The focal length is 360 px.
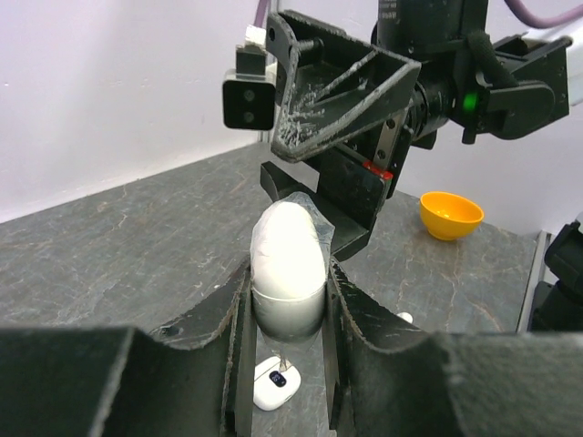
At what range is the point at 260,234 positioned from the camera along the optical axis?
123 millimetres

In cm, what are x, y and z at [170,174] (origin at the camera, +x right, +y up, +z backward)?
(-27.1, 9.8, -76.6)

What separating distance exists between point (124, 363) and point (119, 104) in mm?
753

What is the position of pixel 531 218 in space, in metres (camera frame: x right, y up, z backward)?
(0.477, 0.004, -0.719)

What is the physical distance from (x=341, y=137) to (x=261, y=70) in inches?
5.59

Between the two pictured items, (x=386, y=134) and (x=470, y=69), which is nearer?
(x=386, y=134)

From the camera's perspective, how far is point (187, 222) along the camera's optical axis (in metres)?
0.61

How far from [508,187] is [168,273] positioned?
666mm

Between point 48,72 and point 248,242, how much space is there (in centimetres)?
41.8

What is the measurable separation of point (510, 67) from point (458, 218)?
1.492ft

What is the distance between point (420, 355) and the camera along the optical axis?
1.58 inches

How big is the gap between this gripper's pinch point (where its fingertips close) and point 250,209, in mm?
532

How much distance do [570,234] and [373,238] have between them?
0.943ft

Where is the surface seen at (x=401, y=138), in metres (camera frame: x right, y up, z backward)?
(0.059, 0.046, -0.202)

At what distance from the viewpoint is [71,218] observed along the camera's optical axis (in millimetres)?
584

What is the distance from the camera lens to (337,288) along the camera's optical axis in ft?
0.36

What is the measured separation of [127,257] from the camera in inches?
20.36

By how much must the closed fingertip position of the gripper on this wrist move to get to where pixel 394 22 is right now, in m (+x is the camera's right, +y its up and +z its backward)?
(0.067, 0.149, -0.085)

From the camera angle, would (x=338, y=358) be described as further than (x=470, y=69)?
No

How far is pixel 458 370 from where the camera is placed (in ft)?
0.11

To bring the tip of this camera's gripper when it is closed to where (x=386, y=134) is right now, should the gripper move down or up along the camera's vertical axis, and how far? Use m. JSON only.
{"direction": "up", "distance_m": 0.067}

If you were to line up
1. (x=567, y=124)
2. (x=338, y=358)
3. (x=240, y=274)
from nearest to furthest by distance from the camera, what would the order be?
(x=338, y=358) < (x=240, y=274) < (x=567, y=124)

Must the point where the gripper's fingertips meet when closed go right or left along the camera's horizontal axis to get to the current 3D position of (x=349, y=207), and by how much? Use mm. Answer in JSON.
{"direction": "right", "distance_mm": 37}

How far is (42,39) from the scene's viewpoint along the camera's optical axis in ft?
1.77

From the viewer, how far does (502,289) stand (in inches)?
21.49

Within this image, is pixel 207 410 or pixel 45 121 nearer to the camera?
pixel 207 410

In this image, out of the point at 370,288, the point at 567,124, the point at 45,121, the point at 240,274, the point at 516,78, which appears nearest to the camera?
the point at 240,274
